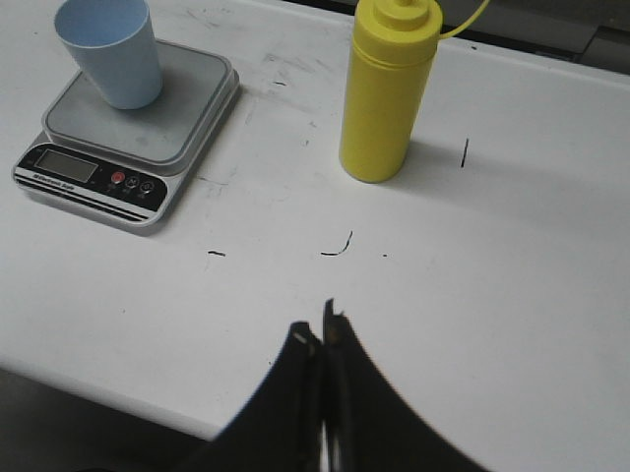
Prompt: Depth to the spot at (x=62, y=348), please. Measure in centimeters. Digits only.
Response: 37.9

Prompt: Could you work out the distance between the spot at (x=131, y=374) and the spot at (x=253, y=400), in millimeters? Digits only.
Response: 327

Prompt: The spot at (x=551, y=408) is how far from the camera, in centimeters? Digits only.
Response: 36.4

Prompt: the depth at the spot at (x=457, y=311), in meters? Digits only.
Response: 0.401

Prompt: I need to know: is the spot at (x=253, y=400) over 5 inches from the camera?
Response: No.

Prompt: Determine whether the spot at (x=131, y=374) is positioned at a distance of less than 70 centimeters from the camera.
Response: Yes.

